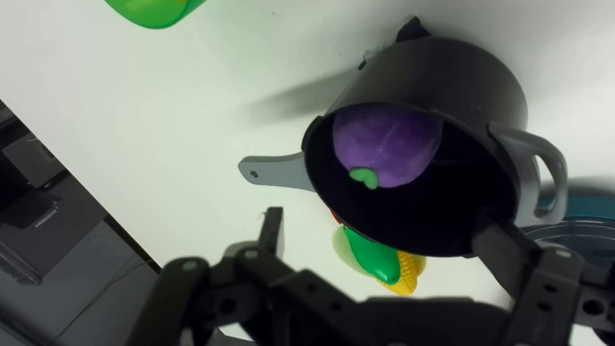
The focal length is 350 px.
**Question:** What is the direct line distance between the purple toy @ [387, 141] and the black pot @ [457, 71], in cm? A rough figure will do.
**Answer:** 5 cm.

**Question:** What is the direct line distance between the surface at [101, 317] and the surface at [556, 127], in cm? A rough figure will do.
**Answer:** 274 cm.

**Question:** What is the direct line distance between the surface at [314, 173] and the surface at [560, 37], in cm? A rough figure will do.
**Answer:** 15 cm.

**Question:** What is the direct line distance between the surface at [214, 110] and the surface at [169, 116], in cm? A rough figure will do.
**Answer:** 6 cm.

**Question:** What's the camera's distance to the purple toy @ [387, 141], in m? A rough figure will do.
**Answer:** 0.18 m.

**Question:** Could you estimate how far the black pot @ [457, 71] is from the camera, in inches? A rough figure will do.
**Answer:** 7 in.

